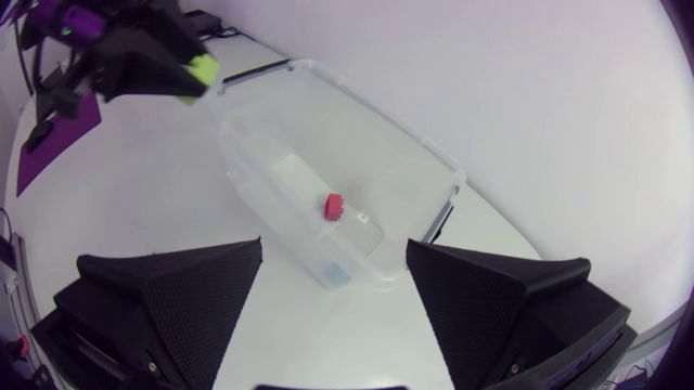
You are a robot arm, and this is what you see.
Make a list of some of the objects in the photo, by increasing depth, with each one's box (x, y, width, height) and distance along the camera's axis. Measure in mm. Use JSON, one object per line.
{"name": "red block", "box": [324, 193, 20, 28], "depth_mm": 364}
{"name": "clear plastic container", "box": [216, 60, 249, 229], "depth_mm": 405}

